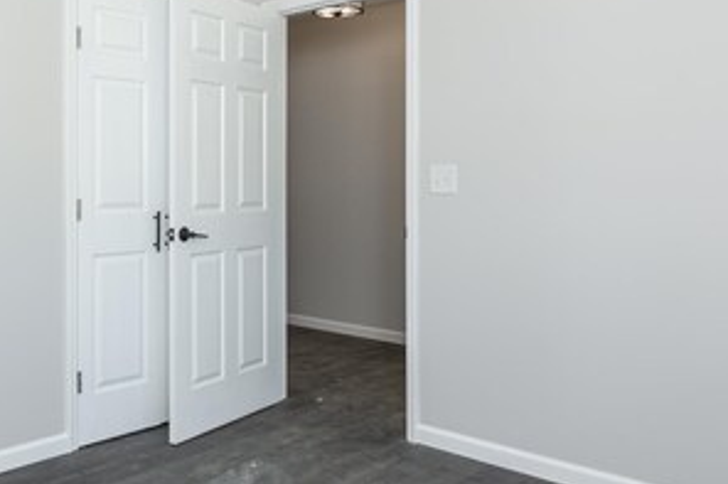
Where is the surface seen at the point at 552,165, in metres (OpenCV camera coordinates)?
(0.77, -0.34, 3.28)

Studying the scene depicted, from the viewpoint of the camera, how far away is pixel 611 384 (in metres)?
3.21

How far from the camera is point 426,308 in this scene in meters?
3.65

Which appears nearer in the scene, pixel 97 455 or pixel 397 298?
pixel 97 455

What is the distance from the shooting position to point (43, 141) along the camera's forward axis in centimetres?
304

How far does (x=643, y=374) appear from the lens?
314 centimetres

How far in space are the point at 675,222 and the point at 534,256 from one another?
1.82ft

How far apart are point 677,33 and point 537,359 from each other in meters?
1.43

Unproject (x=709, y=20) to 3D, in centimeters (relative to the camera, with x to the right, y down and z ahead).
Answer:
(124, -83, 292)

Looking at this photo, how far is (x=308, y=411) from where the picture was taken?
13.1ft

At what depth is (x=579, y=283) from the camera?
3261 mm

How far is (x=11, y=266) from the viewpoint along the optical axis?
9.72ft

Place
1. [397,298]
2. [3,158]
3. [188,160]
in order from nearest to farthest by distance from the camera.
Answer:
[3,158], [188,160], [397,298]

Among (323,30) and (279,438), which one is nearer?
(279,438)

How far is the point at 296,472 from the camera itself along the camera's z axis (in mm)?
3189

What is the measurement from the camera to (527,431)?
3.42 metres

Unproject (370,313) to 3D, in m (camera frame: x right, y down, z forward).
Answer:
(0.01, 0.53, 5.79)

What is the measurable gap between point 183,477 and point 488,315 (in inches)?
59.7

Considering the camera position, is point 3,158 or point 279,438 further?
point 279,438

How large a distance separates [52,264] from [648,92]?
2581 mm

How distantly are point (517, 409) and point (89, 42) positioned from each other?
99.7 inches

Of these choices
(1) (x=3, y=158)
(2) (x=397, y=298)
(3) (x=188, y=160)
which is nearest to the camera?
(1) (x=3, y=158)

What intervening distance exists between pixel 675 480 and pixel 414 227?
55.9 inches
